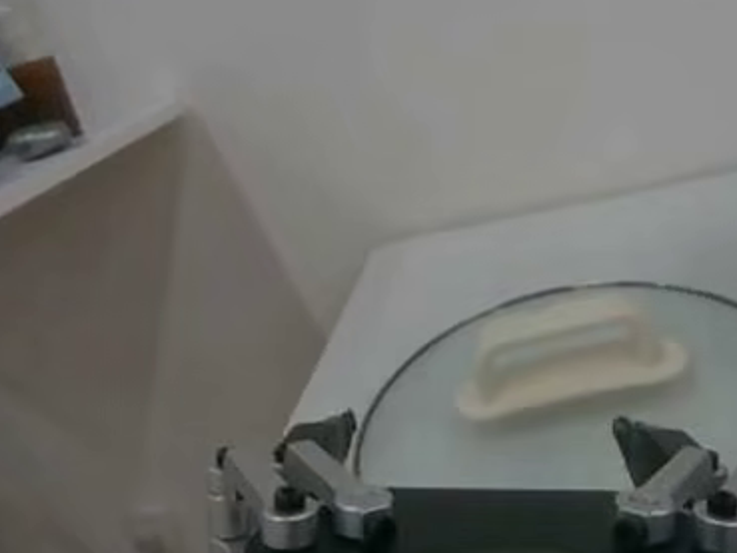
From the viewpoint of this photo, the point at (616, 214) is 60.5 centimeters away.
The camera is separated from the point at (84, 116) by 75.8 centimeters.
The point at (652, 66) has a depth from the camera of 58.9 centimeters.
